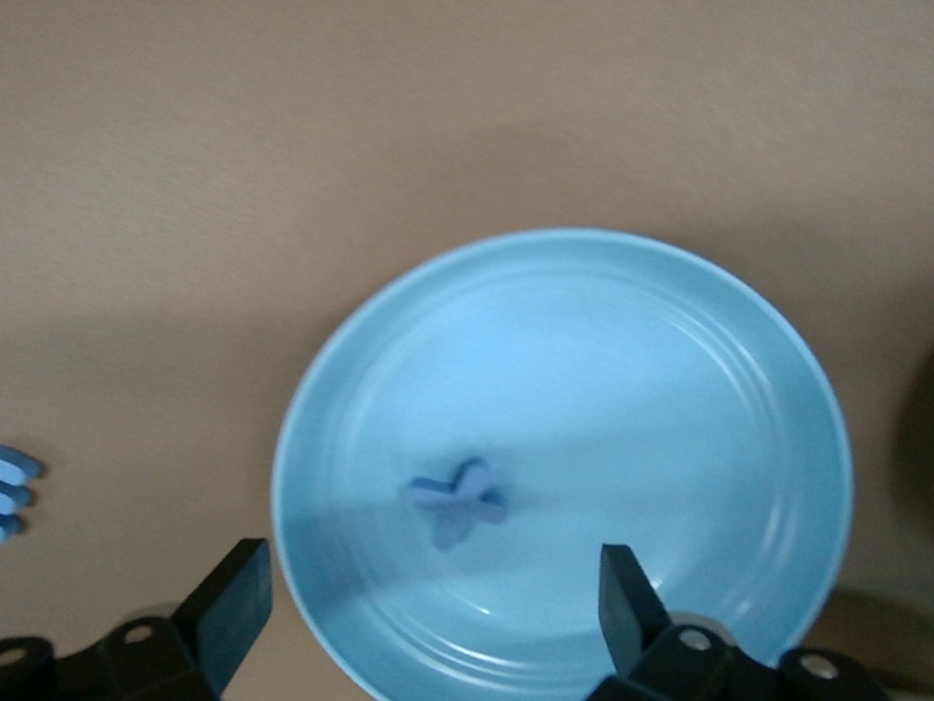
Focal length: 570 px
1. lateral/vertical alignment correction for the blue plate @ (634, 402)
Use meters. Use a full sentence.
For a straight-on approach to the blue plate @ (634, 402), shift the end effector 0.069 m right and 0.042 m up.
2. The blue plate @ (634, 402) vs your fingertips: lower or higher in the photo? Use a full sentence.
The blue plate @ (634, 402) is higher in the photo.
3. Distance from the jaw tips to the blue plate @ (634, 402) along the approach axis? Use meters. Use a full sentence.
To be level with the blue plate @ (634, 402), the gripper must still advance 0.046 m.
